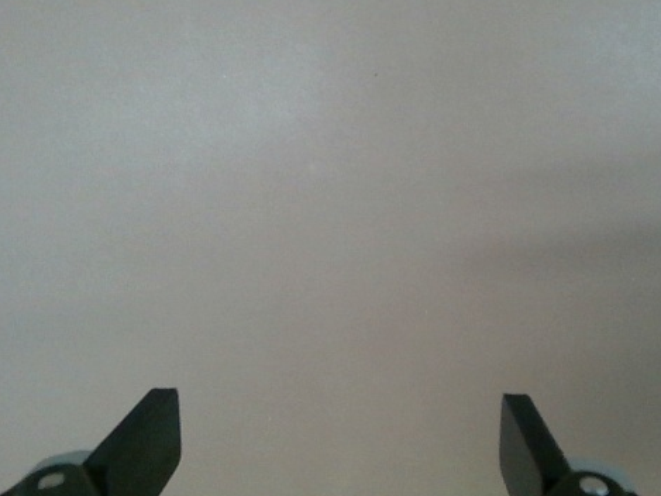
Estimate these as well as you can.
[request] At what distance from the camera does point (602, 299) appear (cm)? Leave out the unit.
[reply] 59.3
[request] Say how far point (367, 20) is from point (419, 76). (Unit: cm) Leave out the unit.
[reply] 8.0
[request] Could you estimate how far point (45, 478) is from the camera (cm)? Leave out the unit.
[reply] 12.1
[request] Estimate the camera's range to point (556, 72). (Unit: cm) Leave out the unit.
[reply] 54.7
[request] Tell me how far it is between point (88, 141) and point (602, 299). (Unit: cm) Leave out the unit.
[reply] 60.6
[request] Point (540, 493) to point (556, 72), how far (cm)? Leave out the unit.
[reply] 52.8
[request] Which is at less depth: point (367, 20) or point (540, 493)?
[reply] point (540, 493)
[request] What's the distance from my viewpoint to point (88, 141) (cm)? Leave out the unit.
[reply] 63.1
